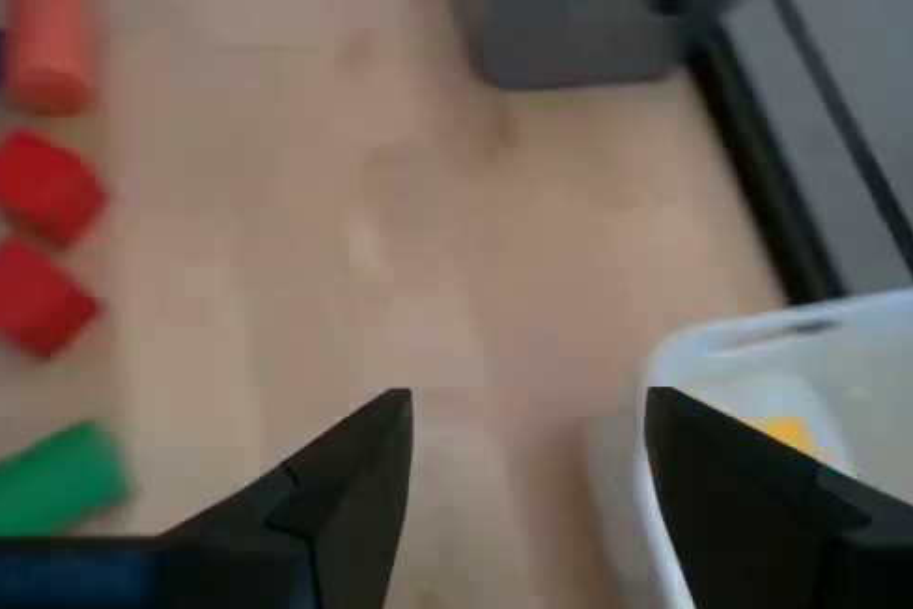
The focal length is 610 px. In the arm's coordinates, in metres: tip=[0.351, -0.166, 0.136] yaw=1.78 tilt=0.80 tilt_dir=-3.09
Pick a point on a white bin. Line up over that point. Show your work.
White bin: at (885, 367)
Spot straight below the gripper: (444, 501)
Gap right in the picture ≈ 0.169 m
Gap up in the picture ≈ 0.048 m
Picture right, in the arm's axes = (cos(yaw), sin(yaw)) = (cos(1.78), sin(1.78)) = (-0.208, 0.978)
Picture up, in the arm's axes = (-sin(yaw), cos(yaw)) = (-0.978, -0.208)
Move = gap right * picture right + gap up * picture up = 0.169 * (-0.208, 0.978) + 0.048 * (-0.978, -0.208) = (-0.082, 0.155) m
Target = tip + move = (0.351, -0.166) + (-0.082, 0.155) = (0.269, -0.011) m
Distance to move = sqrt((-0.082)^2 + 0.155^2) = 0.175 m
Lined up before moving (within 0.02 m)? 0.175 >= 0.02, so no
